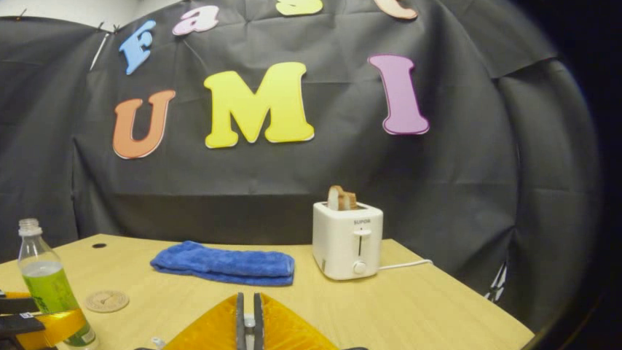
Operator: Find the real distance, not the image one, between the blue towel located at <223, 264> and the coaster located at <108, 300>. (Unit: metres)
Robot: Around 0.261 metres.
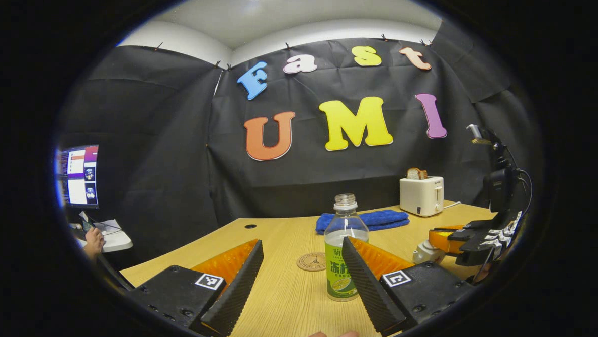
Operator: Find the real distance, not the image one, between the coaster located at <311, 261> and point <251, 112>. (Unit: metres)
Robot: Around 0.883 metres.
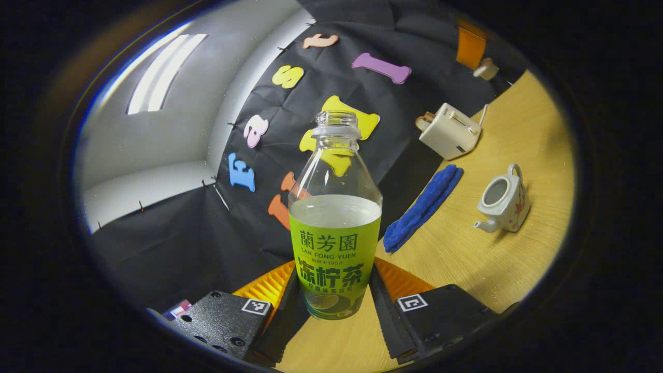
Operator: Find the real distance, not the image one, between point <196, 144> and point <321, 142>. (Unit: metres)
Robot: Around 2.143 metres.
